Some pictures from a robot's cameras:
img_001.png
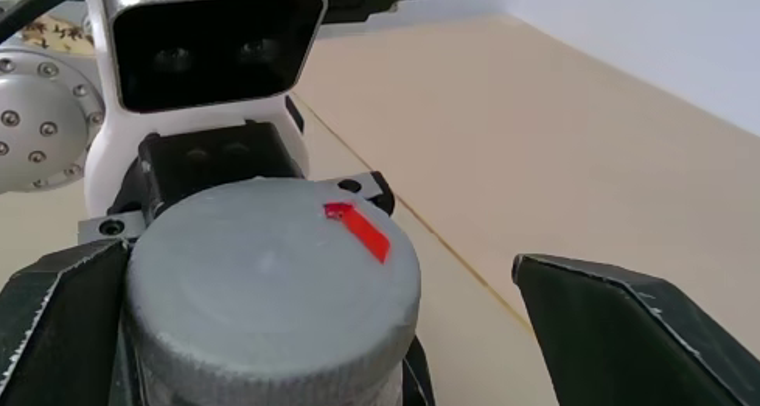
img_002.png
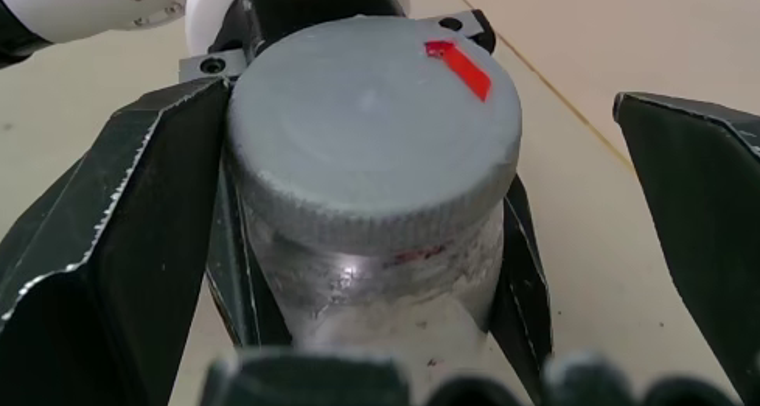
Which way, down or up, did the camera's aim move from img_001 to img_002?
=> down
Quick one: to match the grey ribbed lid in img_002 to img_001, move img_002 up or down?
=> down
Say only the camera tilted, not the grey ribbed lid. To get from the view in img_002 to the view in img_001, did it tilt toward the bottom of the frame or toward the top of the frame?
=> toward the top of the frame
